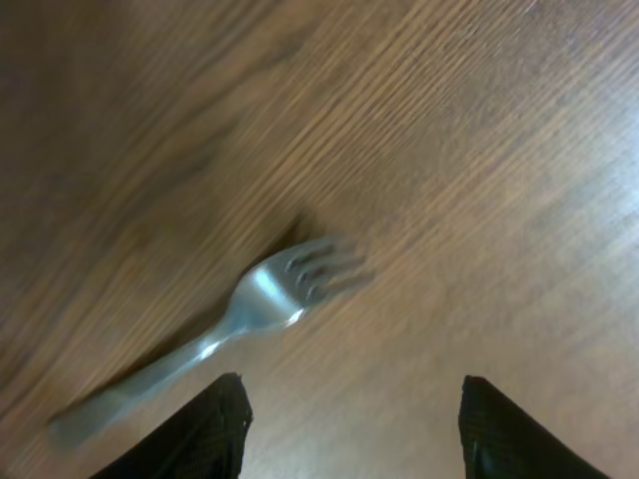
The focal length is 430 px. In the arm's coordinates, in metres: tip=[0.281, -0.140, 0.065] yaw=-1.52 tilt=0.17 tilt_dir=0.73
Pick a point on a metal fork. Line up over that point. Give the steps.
Metal fork: at (306, 273)
Going straight down, the gripper lands at: (370, 271)
Offset right in the image: about -0.025 m
Offset up in the image: about -0.001 m
Image right, in the arm's axes = (cos(yaw), sin(yaw)) = (cos(-1.52), sin(-1.52)) = (0.051, -0.999)
Image up, in the arm's axes = (-sin(yaw), cos(yaw)) = (0.999, 0.051)
Move = offset right * image right + offset up * image up = -0.025 * (0.051, -0.999) + (-0.001) * (0.999, 0.051) = (-0.002, 0.025) m
New position = tip + move = (0.281, -0.140) + (-0.002, 0.025) = (0.279, -0.115) m
Length of the move = sqrt((-0.002)^2 + 0.025^2) = 0.025 m
Lined up already (within 0.02 m)? 0.025 >= 0.02, so no
